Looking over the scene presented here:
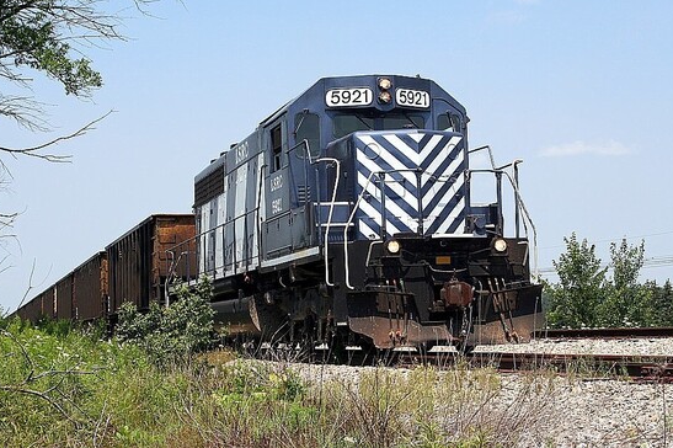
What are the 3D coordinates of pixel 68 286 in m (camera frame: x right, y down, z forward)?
(-9.11, 2.11, 33.34)

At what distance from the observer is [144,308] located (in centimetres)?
1977

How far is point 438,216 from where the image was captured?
39.2 feet

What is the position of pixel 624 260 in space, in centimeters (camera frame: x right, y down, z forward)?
(735, 93, 2514)

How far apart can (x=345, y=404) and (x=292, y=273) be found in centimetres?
581

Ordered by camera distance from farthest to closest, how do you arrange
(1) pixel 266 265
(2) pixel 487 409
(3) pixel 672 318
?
1. (3) pixel 672 318
2. (1) pixel 266 265
3. (2) pixel 487 409

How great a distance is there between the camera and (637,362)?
8.84m

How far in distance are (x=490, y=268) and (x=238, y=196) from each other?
5.26 meters

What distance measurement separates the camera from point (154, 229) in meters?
19.4

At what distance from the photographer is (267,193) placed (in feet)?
44.5

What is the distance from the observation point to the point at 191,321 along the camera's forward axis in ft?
37.8

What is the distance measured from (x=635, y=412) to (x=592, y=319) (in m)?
17.1

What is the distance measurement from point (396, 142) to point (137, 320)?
12.7ft

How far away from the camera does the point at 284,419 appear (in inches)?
243

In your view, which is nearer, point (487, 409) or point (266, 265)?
point (487, 409)

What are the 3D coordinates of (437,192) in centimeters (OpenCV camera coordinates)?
(123, -38, 1201)

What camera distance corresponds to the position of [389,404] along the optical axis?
6120 mm

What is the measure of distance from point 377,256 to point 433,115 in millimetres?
2610

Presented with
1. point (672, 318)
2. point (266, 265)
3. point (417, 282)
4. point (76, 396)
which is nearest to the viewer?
point (76, 396)

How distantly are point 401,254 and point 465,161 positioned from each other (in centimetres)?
190

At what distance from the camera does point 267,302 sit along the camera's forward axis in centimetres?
1348

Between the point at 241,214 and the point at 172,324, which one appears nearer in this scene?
the point at 172,324
